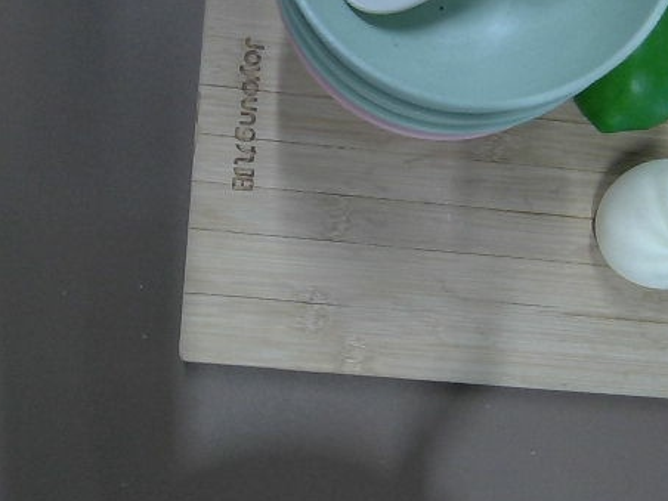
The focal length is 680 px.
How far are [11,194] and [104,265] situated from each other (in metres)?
0.06

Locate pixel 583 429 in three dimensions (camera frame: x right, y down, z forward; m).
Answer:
(0.128, 0.092, 0.352)

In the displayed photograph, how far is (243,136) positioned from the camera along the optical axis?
12.58 inches

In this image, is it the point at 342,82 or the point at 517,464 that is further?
the point at 517,464

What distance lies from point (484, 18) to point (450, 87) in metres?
0.04

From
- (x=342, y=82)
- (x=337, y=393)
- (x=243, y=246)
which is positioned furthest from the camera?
(x=337, y=393)

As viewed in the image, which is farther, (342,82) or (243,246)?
(243,246)

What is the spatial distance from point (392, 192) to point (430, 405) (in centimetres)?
11.1

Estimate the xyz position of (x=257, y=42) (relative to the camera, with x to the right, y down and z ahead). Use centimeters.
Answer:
(-3.5, -9.6, 31.7)

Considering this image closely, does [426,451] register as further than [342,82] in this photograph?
Yes

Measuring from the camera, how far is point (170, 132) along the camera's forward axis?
333mm

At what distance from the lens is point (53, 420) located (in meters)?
0.34

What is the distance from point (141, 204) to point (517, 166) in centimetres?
18.3

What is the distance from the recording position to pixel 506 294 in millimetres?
330

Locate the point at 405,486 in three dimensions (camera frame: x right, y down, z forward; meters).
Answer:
(0.037, 0.121, 0.350)

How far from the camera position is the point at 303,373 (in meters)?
0.34

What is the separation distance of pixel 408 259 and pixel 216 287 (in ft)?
0.30

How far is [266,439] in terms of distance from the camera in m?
0.35

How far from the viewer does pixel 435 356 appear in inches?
13.03

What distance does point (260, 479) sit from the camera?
0.35 meters

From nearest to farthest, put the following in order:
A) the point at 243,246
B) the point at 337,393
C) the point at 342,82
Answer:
the point at 342,82
the point at 243,246
the point at 337,393

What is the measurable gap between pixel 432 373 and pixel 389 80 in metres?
0.17

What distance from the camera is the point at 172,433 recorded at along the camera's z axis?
34.4cm
